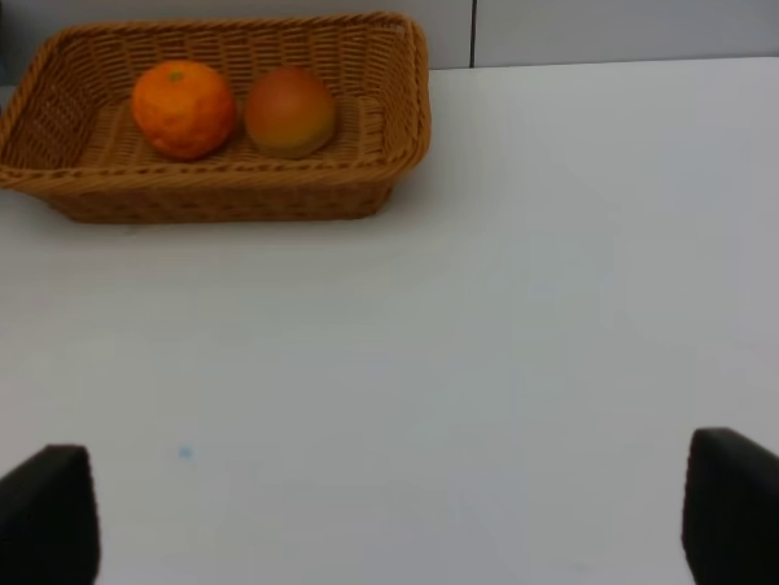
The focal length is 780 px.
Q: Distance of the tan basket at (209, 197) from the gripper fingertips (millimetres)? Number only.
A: 433
